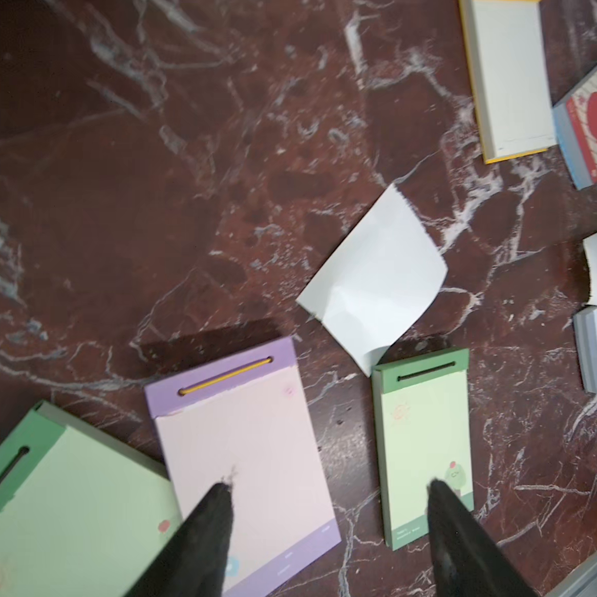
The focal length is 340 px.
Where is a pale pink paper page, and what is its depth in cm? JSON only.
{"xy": [241, 437], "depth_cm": 21.9}
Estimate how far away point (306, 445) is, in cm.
24.1
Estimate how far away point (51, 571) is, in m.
0.183
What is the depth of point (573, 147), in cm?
36.9
